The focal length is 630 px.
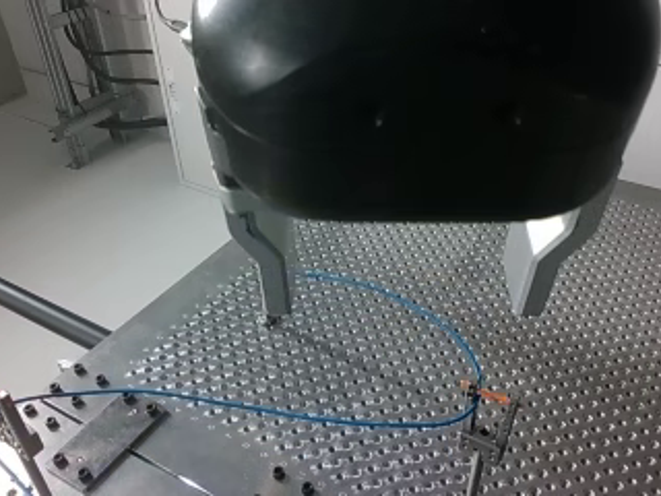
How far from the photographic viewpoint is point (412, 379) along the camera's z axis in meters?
0.629

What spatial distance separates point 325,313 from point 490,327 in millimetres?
185

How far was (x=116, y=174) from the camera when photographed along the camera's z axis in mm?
2317

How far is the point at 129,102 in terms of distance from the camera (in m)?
2.428

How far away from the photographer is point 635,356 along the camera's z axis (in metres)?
0.649

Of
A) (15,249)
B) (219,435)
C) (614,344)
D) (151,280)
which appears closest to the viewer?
(219,435)

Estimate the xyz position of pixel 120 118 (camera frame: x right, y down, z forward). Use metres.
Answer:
(-0.797, -0.491, 2.446)

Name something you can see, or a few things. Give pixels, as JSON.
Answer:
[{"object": "blue cable", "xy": [224, 404]}]

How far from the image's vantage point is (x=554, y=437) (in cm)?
57.0

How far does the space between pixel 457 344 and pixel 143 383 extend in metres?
0.325

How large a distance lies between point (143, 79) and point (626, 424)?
7.058 feet

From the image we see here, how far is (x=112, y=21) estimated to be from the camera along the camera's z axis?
2.222m

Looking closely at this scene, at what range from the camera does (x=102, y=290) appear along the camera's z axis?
1.810 metres

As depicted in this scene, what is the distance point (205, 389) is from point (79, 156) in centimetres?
193.9

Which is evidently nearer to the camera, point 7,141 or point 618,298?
point 618,298

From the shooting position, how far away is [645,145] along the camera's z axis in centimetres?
127.8

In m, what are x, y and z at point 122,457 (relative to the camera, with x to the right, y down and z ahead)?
(-0.183, 0.185, 0.560)

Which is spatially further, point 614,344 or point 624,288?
point 624,288
